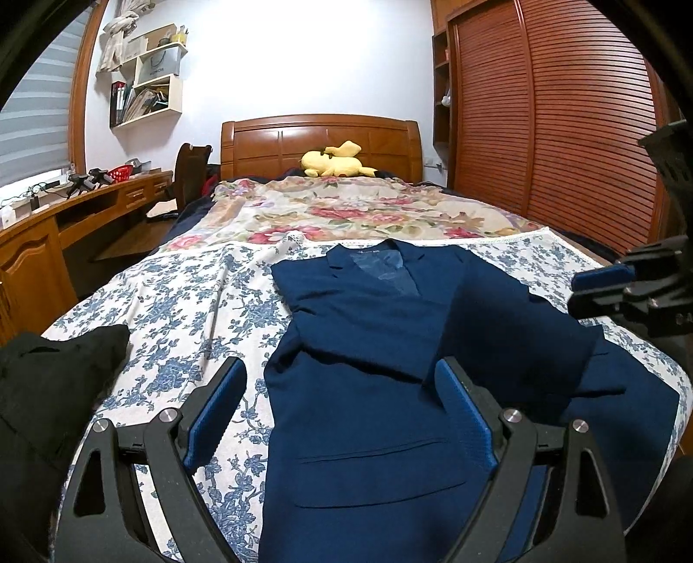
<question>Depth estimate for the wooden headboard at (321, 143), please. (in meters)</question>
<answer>1.559</answer>
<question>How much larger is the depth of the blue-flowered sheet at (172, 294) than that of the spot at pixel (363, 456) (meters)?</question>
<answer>0.223</answer>
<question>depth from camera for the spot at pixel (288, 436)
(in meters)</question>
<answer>0.187</answer>
